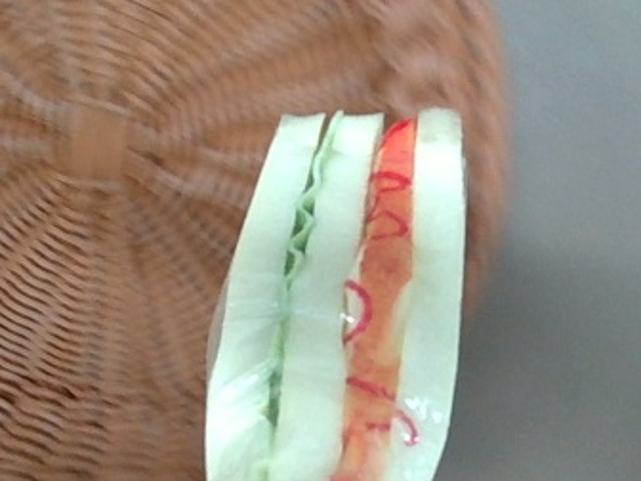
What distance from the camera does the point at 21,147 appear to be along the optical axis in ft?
0.993

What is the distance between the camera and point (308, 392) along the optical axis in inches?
5.58

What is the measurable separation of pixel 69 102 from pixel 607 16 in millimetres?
205

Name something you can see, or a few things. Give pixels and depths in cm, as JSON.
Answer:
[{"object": "sandwich", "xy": [340, 369], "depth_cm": 14.4}]

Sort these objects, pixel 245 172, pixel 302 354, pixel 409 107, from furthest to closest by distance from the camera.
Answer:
pixel 245 172
pixel 409 107
pixel 302 354

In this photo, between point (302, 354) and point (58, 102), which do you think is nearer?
point (302, 354)

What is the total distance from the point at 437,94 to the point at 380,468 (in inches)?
5.83

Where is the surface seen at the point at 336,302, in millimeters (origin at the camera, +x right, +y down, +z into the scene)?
(3, 13, 153)

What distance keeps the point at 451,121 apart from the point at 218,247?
0.464ft

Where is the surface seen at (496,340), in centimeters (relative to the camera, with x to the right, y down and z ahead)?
(7.4, 4.2, 30.3)

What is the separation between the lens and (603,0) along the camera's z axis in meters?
0.275

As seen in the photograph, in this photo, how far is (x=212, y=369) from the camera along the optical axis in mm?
148

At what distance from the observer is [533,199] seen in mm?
290

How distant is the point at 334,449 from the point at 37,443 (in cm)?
21.1

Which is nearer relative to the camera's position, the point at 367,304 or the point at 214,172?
the point at 367,304

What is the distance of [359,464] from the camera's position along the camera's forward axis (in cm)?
13.4

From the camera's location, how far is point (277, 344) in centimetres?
14.8

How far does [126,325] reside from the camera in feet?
1.019
